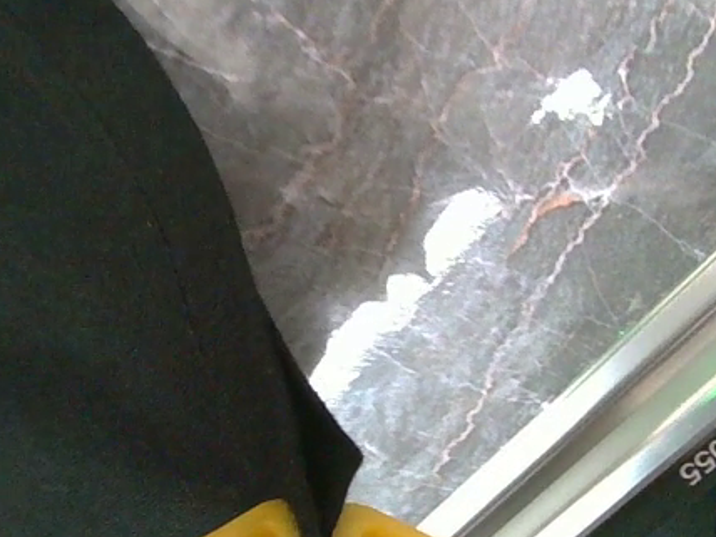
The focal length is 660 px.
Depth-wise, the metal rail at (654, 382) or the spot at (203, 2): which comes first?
the spot at (203, 2)
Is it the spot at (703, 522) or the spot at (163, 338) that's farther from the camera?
the spot at (703, 522)
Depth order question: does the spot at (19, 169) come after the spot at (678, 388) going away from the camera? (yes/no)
no
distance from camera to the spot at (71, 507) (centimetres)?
14 cm
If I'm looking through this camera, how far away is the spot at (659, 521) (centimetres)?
15 cm
